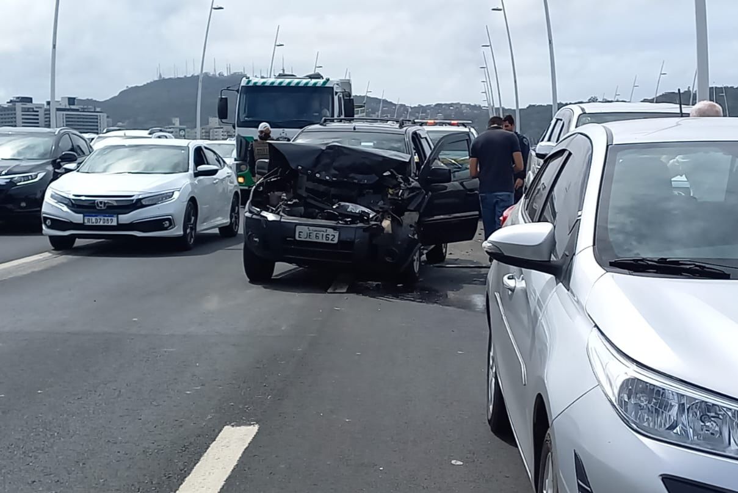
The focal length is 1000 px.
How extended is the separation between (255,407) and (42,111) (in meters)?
45.9

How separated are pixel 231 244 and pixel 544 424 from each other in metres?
12.6

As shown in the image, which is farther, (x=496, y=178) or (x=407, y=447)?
(x=496, y=178)

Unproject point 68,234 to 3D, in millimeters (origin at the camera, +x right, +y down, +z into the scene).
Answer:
(-4113, -163, 13656)

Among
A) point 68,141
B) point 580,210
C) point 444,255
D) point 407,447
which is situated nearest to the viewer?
point 580,210

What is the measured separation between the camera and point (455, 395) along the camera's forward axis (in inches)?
246

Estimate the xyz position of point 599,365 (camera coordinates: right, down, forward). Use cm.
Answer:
(67, 35, 290)

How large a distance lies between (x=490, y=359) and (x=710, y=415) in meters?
2.97

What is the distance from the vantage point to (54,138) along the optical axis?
1864 cm

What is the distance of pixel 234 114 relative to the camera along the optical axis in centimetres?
2636

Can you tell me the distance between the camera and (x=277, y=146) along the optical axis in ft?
35.7

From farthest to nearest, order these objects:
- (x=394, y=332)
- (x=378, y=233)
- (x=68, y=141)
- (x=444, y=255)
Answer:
(x=68, y=141) → (x=444, y=255) → (x=378, y=233) → (x=394, y=332)

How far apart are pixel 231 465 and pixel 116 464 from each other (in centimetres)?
55

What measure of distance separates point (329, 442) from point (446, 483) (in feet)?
2.74

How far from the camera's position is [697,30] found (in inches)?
680

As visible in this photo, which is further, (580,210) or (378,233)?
(378,233)

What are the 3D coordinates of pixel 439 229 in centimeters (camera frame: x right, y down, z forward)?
(81, -20, 1147)

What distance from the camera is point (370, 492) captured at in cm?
452

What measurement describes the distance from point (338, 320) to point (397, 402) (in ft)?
9.62

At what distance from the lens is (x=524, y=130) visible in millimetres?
65812

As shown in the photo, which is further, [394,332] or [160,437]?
[394,332]

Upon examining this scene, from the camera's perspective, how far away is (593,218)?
147 inches

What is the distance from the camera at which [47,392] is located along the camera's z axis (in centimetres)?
615
